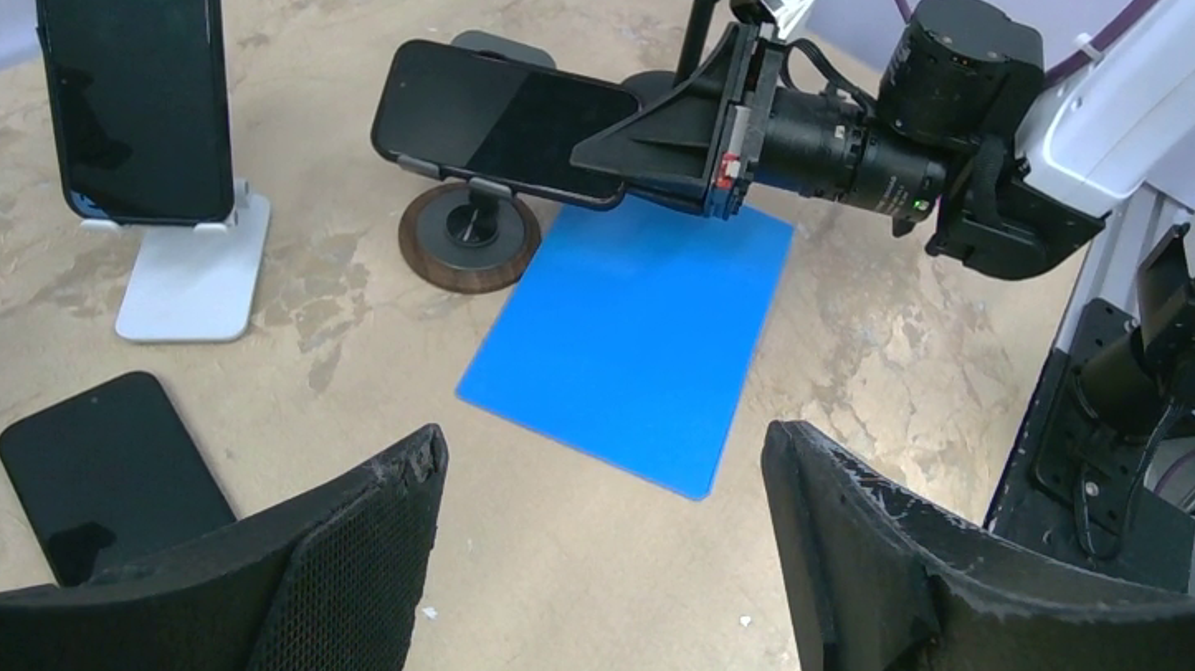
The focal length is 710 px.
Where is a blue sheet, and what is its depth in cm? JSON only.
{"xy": [609, 366], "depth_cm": 44.9}
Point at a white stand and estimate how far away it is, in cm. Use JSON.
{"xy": [185, 304], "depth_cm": 40.4}
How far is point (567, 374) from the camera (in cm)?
43.9
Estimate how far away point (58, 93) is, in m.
0.339
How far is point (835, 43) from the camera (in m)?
0.768
